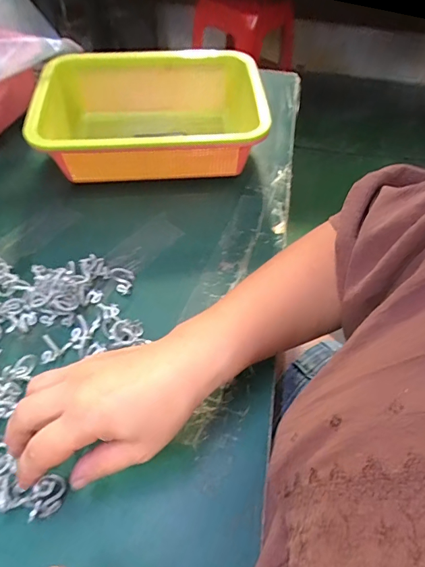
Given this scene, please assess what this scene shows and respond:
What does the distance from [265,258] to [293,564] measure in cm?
29.0

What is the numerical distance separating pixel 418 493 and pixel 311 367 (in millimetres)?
326

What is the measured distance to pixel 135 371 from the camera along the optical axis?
0.245 m

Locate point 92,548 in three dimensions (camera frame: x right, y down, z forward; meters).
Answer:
(-0.086, 0.190, 0.283)

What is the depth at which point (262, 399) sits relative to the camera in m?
0.338

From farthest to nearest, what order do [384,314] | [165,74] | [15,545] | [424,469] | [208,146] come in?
[165,74], [208,146], [15,545], [384,314], [424,469]

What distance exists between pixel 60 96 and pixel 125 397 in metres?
0.411

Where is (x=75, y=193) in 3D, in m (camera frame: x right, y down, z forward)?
(-0.165, -0.109, 0.476)

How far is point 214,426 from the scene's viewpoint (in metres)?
0.323

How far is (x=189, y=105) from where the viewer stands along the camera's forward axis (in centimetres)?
55.8

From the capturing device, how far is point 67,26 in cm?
158.8

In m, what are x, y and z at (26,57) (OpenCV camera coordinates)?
(-0.226, -0.275, 0.479)

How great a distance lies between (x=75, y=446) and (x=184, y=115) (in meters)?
0.484

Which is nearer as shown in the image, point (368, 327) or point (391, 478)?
point (391, 478)

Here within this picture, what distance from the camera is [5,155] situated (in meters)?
0.515

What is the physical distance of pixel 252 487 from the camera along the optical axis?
0.301 m

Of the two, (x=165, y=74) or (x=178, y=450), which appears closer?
(x=178, y=450)

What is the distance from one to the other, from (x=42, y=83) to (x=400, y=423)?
19.67 inches

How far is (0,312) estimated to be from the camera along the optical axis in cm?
36.6

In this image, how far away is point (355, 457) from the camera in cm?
19.2

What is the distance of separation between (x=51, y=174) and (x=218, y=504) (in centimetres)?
41.3

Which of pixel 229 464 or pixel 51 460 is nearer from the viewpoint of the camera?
pixel 51 460

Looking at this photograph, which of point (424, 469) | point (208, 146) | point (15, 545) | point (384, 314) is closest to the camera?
point (424, 469)
